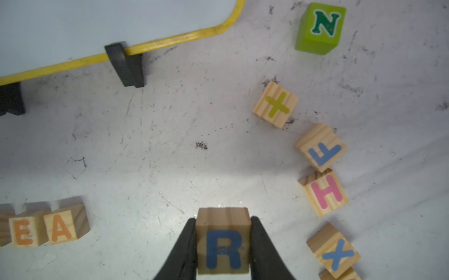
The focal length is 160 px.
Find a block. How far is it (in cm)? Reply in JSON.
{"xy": [275, 106], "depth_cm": 13.9}
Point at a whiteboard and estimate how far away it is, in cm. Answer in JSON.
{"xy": [52, 32], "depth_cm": 12.1}
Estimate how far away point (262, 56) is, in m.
0.152
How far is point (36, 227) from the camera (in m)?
0.160
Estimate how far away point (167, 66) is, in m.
0.158
